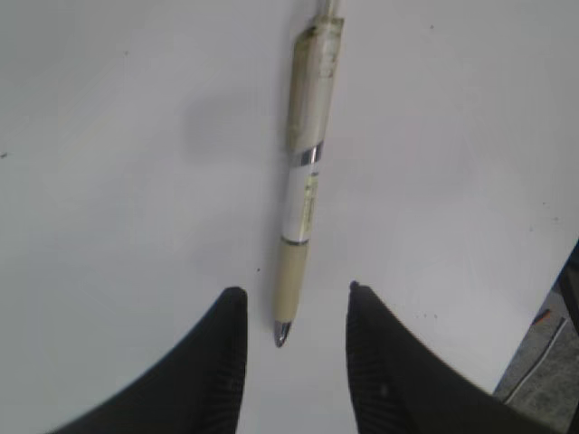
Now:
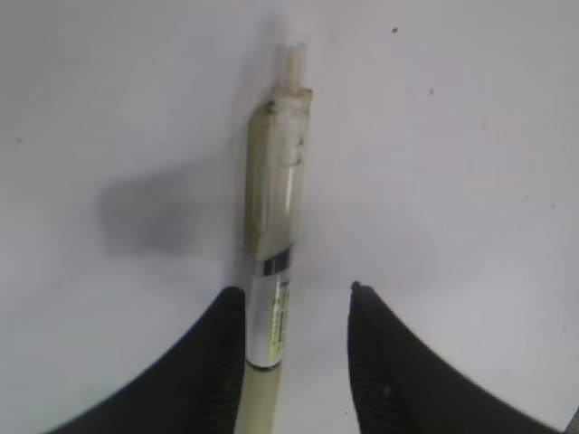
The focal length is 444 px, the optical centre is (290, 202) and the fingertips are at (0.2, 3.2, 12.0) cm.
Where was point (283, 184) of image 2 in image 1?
[318, 92]
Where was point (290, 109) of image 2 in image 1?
[327, 32]
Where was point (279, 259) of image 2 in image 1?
[312, 152]
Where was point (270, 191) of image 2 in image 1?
[308, 97]
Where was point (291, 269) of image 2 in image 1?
[320, 164]
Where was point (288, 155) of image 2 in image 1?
[323, 68]
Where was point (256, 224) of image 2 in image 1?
[295, 128]
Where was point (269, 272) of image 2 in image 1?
[304, 162]
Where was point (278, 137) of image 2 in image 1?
[317, 54]
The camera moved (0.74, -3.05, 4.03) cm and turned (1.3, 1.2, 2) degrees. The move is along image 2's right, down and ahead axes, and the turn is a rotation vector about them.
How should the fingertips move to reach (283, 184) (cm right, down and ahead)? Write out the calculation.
Same point in image 1: (318, 92)
Lens distortion: small
With the camera's turn undone = (318, 92) rotated by (-1.3, -1.2, -2) degrees = (305, 102)
Shift in y = 102 - 184 = -82 px
Pixels from centre = 102 - 202 = -100 px
Depth = (focal length * move down - pixels from centre * move ahead) / shift = (444 * (-3.05) - (-100) * 4.03) / (-82) = (-1354.2 - (-403)) / (-82) = -951.2 / (-82) = 11.6 cm
Right of the camera = (x - centre x) * depth / focal length = (283 - 290) * 11.6 / 444 = -0.2 cm
Down from the camera = (y - centre y) * depth / focal length = (184 - 202) * 11.6 / 444 = -0.5 cm
From the fingertips = (right, down, depth) - fingertips = (-0.2, -0.5, 11.6) - (0.2, 3.2, 12.0) = (-0.4, -3.7, -0.4) cm
Between the fingers? no
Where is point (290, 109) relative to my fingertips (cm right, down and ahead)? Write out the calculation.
Same point in image 1: (327, 32)
Lens distortion: small
With the camera's turn undone = (327, 32) rotated by (-1.3, -1.2, -2) degrees = (312, 43)
Shift in y = 43 - 109 = -66 px
Pixels from centre = 43 - 202 = -159 px
Depth = (focal length * move down - pixels from centre * move ahead) / shift = (444 * (-3.05) - (-159) * 4.03) / (-66) = (-1354.2 - (-640.77)) / (-66) = -713.43 / (-66) = 10.8 cm
Right of the camera = (x - centre x) * depth / focal length = (290 - 290) * 10.8 / 444 = 0.0 cm
Down from the camera = (y - centre y) * depth / focal length = (109 - 202) * 10.8 / 444 = -2.3 cm
From the fingertips = (right, down, depth) - fingertips = (0.0, -2.3, 10.8) - (0.2, 3.2, 12.0) = (-0.2, -5.5, -1.2) cm
Between the fingers? no
